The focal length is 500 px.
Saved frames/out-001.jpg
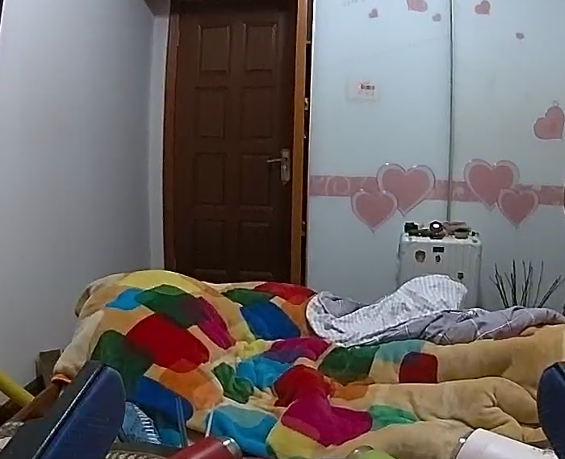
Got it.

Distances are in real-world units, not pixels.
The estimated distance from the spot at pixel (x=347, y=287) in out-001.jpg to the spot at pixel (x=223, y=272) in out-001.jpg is 0.9 m.
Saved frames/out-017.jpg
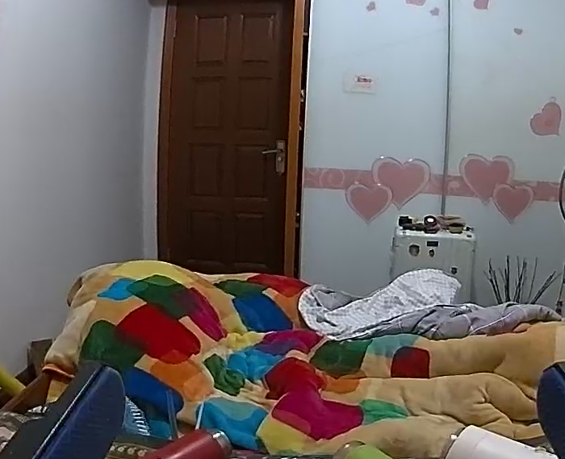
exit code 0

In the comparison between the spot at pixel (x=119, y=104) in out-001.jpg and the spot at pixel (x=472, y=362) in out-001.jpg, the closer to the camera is the spot at pixel (x=472, y=362) in out-001.jpg.
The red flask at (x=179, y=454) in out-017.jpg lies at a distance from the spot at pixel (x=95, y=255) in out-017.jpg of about 2.1 m.
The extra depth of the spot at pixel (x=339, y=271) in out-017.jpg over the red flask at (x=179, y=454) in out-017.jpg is 1.9 m.
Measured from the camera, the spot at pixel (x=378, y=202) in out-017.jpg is 2.3 m away.
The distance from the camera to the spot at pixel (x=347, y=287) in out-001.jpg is 2.4 m.
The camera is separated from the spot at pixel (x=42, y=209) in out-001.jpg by 1.9 m.
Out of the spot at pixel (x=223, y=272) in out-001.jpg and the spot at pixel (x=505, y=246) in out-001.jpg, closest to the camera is the spot at pixel (x=505, y=246) in out-001.jpg.
